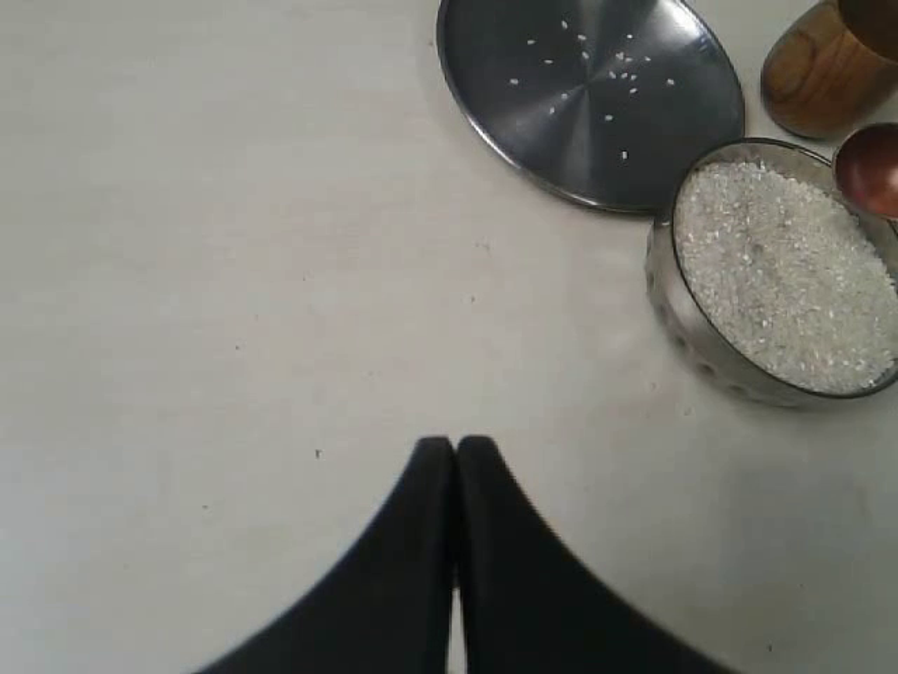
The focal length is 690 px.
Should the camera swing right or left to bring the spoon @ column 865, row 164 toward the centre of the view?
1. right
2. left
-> 1. right
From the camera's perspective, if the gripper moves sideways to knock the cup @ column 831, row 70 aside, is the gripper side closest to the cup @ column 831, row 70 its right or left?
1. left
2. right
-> 2. right
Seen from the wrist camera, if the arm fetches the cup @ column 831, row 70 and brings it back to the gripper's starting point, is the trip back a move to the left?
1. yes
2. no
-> 1. yes
